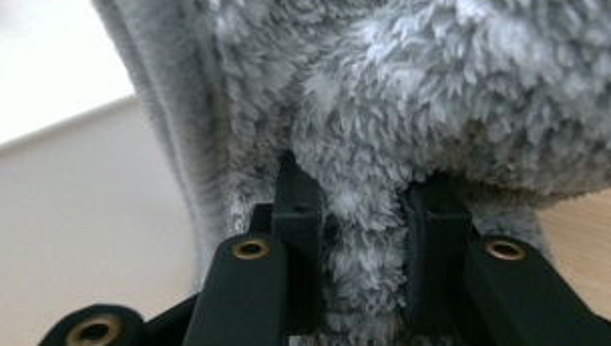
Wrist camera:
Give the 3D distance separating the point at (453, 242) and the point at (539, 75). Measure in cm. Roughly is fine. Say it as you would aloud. Three centimetres.
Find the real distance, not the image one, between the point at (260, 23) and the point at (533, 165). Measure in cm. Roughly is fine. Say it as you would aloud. Five centimetres.
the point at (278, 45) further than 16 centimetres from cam No.
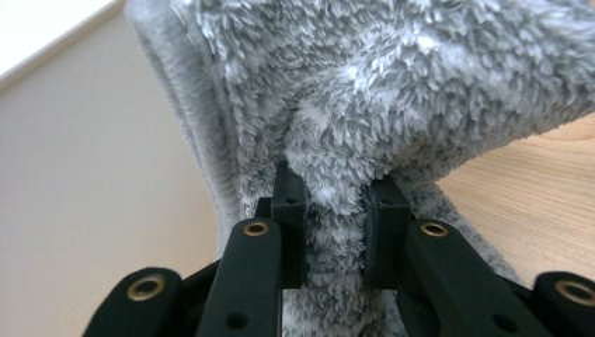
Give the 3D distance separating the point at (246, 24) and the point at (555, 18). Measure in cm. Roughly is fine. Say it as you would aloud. Seven centimetres.
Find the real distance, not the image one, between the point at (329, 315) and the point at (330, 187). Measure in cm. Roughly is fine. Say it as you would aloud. Four centimetres.
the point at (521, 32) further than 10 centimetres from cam No.
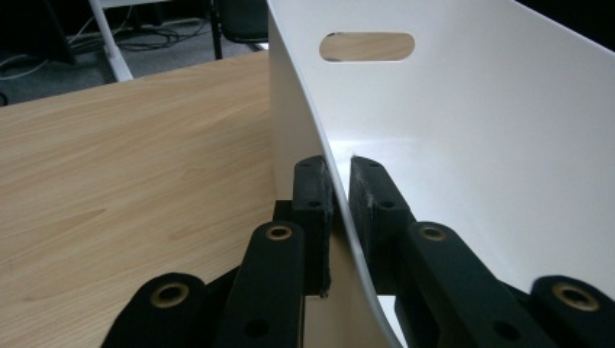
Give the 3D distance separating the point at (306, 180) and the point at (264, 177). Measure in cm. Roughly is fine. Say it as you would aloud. Twenty centimetres.
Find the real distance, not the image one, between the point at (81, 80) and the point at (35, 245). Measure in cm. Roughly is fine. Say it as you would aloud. One hundred fifty-seven centimetres.
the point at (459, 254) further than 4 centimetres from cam Yes.
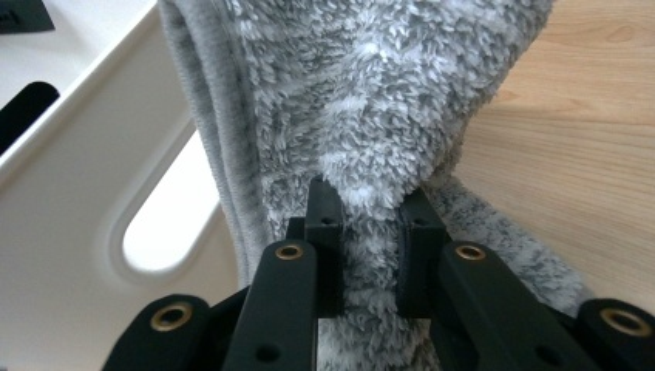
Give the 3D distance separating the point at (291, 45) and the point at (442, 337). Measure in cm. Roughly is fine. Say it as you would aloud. Eight centimetres.
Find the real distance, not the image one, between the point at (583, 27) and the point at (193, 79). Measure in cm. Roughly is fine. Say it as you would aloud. Twenty-five centimetres.
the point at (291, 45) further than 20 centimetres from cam No.
